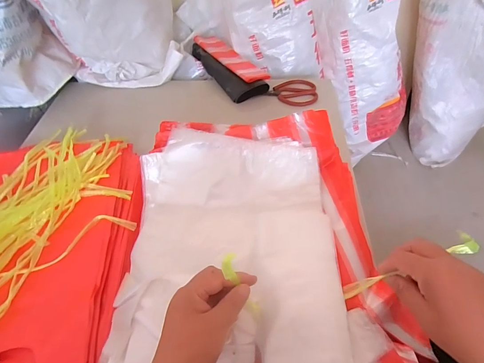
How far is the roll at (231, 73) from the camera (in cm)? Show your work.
Opposite edges: (197, 36), (258, 95)
Real size ≈ 25.2 cm
Size in pixels = √((258 - 197)² + (95 - 36)²) = 85 px
Focal length ≈ 290 px
Distance = focal length × real size / size in pixels = 290 × 25.2 / 85 = 86.0 cm
